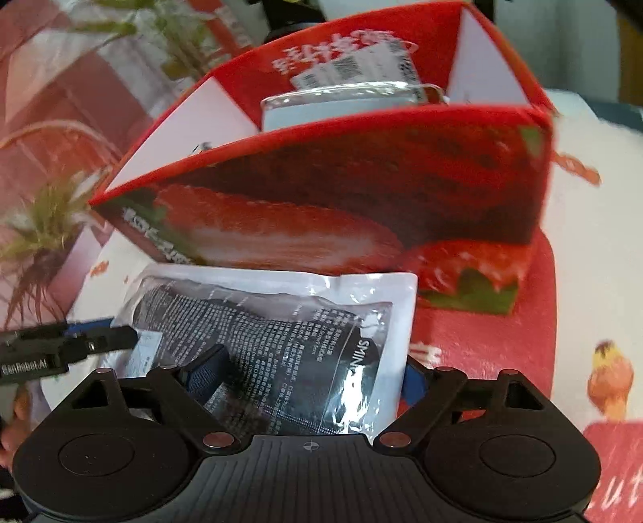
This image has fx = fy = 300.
<question>What's the camera's distance to the point at (405, 100) (mm)?</question>
<answer>254 mm or so.</answer>
<question>Say the depth of the point at (486, 336). Give it in mm.</question>
<answer>151 mm, roughly.</answer>
<question>what is distance of the point at (350, 128) to the camera
Give it in mm.</question>
<answer>I'd estimate 83 mm.</answer>
<question>Looking at this photo, is the point at (443, 64) farther from the camera than the point at (191, 121)?</question>
<answer>no</answer>
<question>In terms of distance from the camera, does the point at (280, 99) exceed the point at (425, 157)?</question>
<answer>yes</answer>
